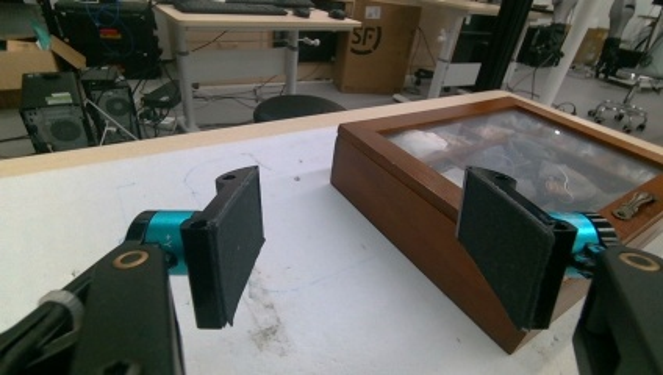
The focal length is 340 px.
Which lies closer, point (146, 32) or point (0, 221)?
point (0, 221)

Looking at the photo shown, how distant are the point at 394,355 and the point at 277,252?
10.2cm

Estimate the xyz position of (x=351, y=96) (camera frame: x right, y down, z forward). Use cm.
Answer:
(14.3, -67.6, 250.9)

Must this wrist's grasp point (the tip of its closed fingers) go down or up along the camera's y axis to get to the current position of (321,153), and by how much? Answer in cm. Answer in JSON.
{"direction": "up", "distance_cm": 3.8}

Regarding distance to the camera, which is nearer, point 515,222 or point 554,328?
point 515,222

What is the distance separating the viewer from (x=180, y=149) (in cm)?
37.6

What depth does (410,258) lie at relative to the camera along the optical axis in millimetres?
245

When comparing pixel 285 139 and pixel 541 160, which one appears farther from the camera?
pixel 285 139

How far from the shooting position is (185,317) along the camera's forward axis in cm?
18.9

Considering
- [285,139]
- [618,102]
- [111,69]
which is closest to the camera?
[285,139]

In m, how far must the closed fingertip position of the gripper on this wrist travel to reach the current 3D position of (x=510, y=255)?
0.05

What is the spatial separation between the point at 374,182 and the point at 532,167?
0.14 meters

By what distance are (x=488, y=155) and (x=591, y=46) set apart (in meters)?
4.08

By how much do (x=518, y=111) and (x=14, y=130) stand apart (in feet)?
6.77

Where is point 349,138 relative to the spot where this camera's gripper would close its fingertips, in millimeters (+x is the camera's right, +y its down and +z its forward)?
(5, -43, 170)

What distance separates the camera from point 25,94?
115.2cm

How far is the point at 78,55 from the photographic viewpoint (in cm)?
205.9

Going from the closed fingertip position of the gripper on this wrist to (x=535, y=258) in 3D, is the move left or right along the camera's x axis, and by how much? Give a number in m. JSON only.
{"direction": "right", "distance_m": 0.034}

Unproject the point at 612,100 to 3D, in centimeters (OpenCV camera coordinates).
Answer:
(239.4, -74.2, 287.3)

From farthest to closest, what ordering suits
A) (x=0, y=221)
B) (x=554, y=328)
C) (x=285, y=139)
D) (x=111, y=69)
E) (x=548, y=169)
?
(x=111, y=69), (x=285, y=139), (x=548, y=169), (x=0, y=221), (x=554, y=328)

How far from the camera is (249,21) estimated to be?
1351 millimetres

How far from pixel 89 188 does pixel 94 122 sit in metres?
1.32

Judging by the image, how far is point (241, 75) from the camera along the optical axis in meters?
1.77

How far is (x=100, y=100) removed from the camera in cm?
133.8

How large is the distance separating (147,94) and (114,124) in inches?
31.84

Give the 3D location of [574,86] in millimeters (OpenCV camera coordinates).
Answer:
(2342, -973, 3245)

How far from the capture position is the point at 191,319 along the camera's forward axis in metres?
0.19
